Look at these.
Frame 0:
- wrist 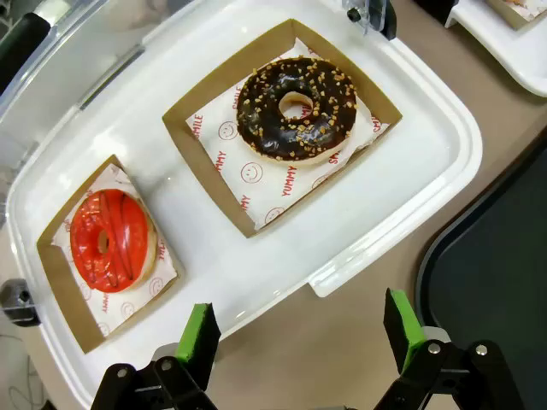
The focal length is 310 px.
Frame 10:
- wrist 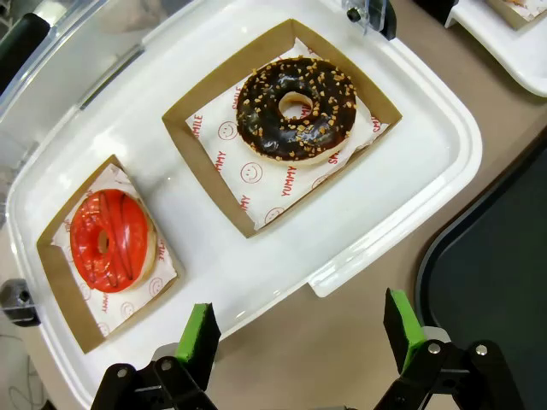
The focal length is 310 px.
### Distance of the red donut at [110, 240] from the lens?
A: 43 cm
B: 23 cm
B

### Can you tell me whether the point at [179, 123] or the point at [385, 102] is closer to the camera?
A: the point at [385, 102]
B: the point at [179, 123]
A

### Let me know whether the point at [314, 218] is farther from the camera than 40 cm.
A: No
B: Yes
A

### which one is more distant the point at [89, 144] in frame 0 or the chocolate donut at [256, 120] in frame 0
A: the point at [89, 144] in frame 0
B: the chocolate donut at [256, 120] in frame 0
A

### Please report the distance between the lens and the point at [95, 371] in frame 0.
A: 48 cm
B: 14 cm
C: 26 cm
C

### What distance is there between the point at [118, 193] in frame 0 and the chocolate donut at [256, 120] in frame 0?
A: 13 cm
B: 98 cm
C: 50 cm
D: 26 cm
A

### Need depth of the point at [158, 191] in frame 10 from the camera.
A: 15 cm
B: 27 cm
B

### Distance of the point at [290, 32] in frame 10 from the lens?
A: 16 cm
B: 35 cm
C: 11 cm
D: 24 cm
D

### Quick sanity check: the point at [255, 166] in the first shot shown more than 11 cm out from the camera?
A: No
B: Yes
B

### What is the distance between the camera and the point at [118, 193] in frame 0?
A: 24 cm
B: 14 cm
A

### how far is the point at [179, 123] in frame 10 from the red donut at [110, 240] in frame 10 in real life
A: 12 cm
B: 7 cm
A

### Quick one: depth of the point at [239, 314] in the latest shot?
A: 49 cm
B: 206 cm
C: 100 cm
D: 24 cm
D

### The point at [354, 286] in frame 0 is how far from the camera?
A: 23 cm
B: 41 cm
A

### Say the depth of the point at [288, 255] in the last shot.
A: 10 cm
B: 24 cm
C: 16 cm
B

